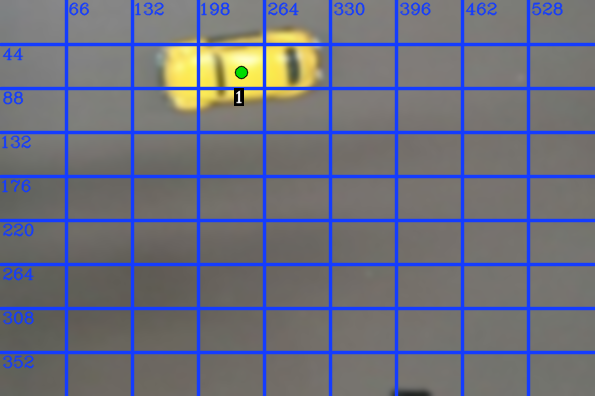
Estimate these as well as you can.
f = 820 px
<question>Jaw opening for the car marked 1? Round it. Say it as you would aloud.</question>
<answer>five centimetres</answer>
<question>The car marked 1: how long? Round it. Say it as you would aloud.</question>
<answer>eleven centimetres</answer>
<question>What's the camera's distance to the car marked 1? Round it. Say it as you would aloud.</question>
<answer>fifty-four centimetres</answer>
